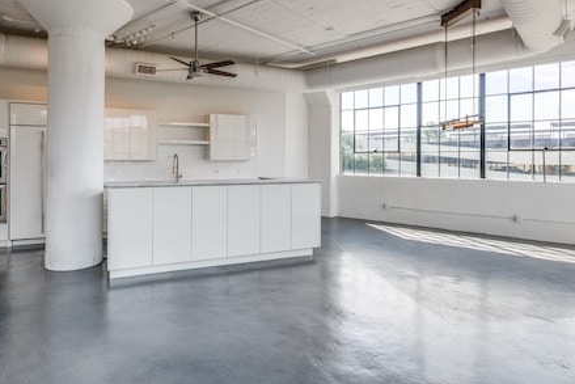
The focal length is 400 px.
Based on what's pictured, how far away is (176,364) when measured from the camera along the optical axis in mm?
2695

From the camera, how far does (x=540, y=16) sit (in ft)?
14.2

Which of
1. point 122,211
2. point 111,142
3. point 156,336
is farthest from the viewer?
point 111,142

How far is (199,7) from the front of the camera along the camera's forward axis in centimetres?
505

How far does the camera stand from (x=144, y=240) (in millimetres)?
4539

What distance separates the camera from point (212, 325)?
3346 mm

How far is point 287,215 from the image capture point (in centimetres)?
553

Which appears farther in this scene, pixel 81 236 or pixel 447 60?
pixel 447 60

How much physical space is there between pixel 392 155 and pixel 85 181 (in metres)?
6.50

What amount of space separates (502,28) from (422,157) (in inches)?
115

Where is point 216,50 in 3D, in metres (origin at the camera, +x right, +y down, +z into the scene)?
(-1.35, -2.68, 7.24)

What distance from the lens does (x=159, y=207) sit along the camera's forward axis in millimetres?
4587

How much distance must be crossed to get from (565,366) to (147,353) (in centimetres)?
284

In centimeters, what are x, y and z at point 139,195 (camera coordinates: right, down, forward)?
(-170, 4, 446)

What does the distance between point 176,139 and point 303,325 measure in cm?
532

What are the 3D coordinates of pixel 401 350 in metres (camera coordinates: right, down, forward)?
(0.81, 1.13, 3.02)

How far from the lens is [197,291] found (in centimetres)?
418

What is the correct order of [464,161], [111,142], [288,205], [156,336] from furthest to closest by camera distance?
[464,161]
[111,142]
[288,205]
[156,336]

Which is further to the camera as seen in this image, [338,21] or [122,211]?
[338,21]

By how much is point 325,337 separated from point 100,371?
1.62 meters

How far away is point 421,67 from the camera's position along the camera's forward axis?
22.3ft

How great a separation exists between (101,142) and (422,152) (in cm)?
642

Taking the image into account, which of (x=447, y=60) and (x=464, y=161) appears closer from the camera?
(x=447, y=60)
